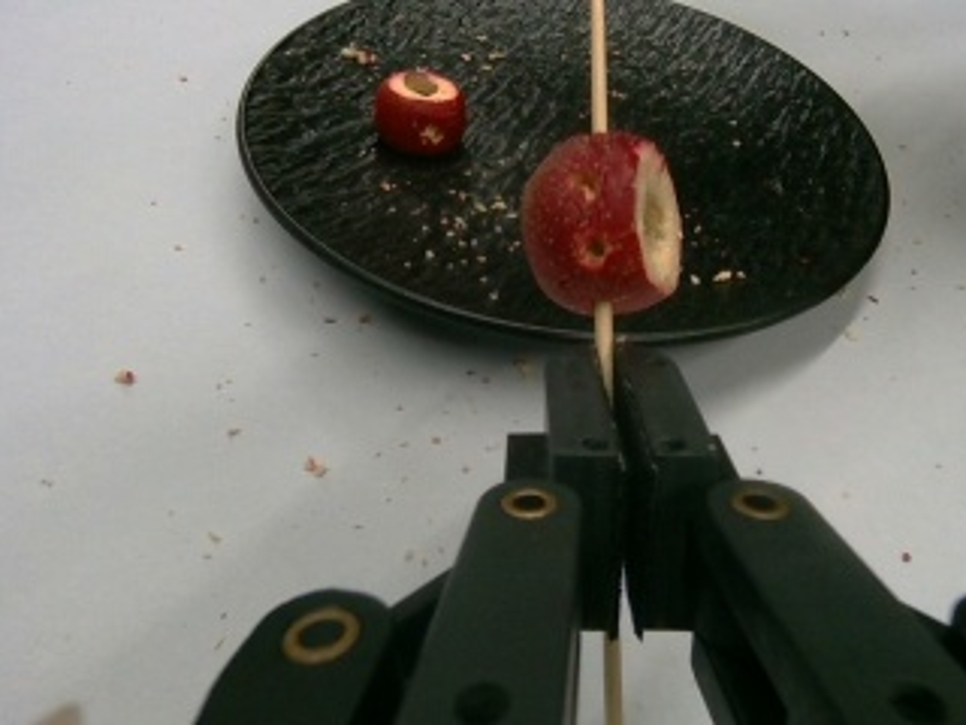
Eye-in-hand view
- which way does the red cored fruit located at (602, 206) need to move to get to the round black slate plate located at (412, 219)? left or right?
- Left
- Is the red cored fruit located at (602, 206) wider than a width of 2 inches? Write 1 for yes and 0 for no.
- 0
- If the gripper picked up the round black slate plate located at (412, 219), would it bring it closer to the camera or farther from the camera to place it at the red cored fruit located at (602, 206)?
- Closer
